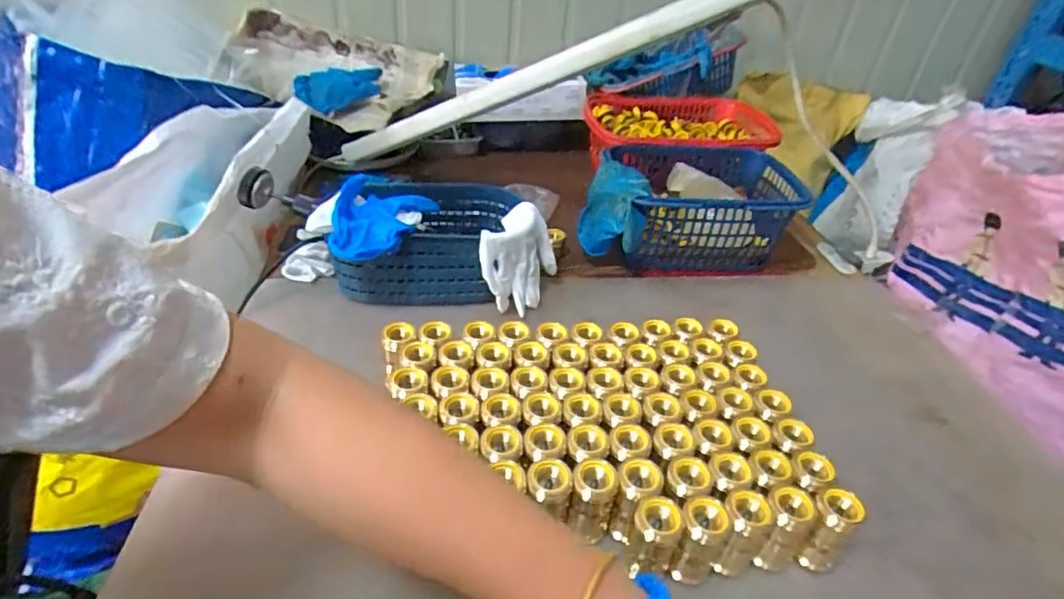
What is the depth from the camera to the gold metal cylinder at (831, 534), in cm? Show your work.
Opposite edges: (845, 489), (818, 572)
Actual size across the line of sight ~ 6.3 cm
Apparent size = sqrt((845 - 818)**2 + (572 - 489)**2) = 87 px
Focal length ~ 550 px
Depth = focal length * actual size / apparent size = 550 * 6.3 / 87 = 39.8 cm
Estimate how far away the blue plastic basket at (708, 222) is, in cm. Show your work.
Opposite edges: (603, 154), (812, 199)
Actual size across the line of sight ~ 29.4 cm
Apparent size = sqrt((812 - 603)**2 + (199 - 154)**2) = 214 px
Depth = focal length * actual size / apparent size = 550 * 29.4 / 214 = 75.6 cm
